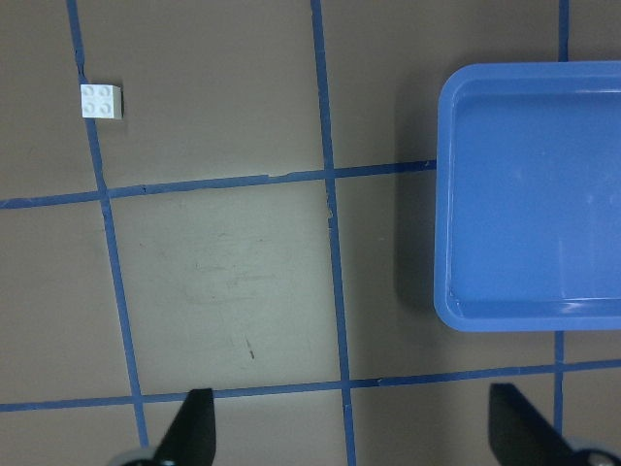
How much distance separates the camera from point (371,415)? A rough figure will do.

52 centimeters

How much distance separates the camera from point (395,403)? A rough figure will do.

52 centimeters

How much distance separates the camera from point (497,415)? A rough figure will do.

14 centimeters

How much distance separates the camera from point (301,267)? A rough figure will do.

49 centimeters

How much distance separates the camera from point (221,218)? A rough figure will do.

48 centimeters

